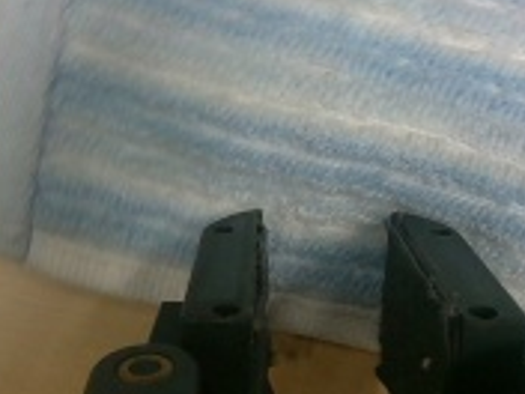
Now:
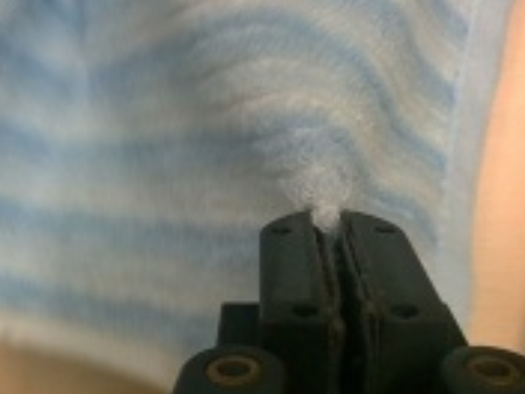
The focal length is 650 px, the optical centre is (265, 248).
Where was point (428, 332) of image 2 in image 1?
on the gripper
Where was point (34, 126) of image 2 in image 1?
out of view
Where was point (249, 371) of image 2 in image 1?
on the gripper
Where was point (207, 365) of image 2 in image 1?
on the gripper
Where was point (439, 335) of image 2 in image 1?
on the gripper
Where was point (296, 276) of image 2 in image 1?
on the gripper
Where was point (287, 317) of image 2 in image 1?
on the gripper
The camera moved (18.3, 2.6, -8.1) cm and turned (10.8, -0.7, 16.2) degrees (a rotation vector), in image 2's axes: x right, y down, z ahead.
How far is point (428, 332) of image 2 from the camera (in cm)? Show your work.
Match in image 1: it moves with the camera, so can't triangulate
Depth by eye: about 8.0 cm
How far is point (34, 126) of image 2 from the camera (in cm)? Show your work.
Match in image 1: out of view, so can't triangulate
Depth by eye: about 17.8 cm
